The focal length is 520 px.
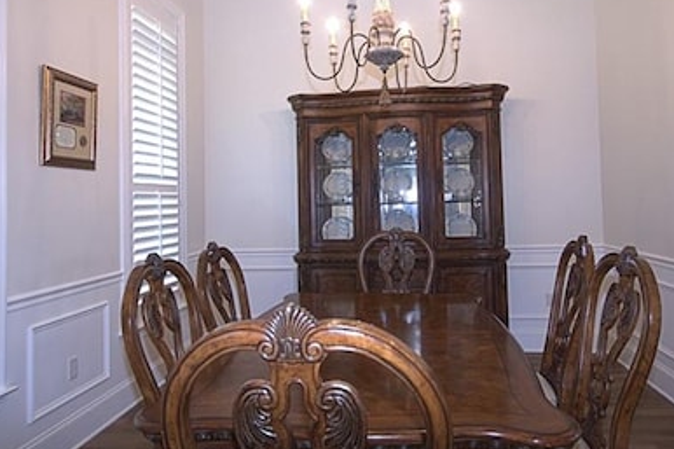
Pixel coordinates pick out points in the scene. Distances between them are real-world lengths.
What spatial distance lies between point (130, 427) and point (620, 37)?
3.87 meters

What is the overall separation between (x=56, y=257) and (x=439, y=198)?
2373mm

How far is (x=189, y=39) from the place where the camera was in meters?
3.93

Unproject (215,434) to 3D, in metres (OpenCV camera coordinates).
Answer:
(-0.25, 0.42, 1.12)

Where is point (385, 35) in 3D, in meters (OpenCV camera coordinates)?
(0.20, -0.79, 2.11)

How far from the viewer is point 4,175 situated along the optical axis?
7.15 ft

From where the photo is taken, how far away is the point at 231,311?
7.54ft

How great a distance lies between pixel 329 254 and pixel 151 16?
79.3 inches

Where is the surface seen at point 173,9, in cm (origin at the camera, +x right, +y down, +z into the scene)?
(-117, -156, 367)

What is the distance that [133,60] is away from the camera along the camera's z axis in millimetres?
3173

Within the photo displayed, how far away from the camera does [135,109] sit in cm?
318

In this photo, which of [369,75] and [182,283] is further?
[369,75]

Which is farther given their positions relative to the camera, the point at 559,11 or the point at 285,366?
the point at 559,11

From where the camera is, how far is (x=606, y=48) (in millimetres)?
3600

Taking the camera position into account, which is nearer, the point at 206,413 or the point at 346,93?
the point at 206,413

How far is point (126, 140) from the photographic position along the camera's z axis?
121 inches

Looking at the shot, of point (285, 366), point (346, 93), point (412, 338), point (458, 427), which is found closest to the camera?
point (285, 366)

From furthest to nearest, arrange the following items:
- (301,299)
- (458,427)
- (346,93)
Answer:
(346,93)
(301,299)
(458,427)

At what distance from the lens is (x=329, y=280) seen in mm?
3845

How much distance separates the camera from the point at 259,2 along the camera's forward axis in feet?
13.6

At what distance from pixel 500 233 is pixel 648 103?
124 centimetres

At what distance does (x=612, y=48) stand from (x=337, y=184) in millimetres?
2189

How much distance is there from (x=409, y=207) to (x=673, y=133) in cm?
171
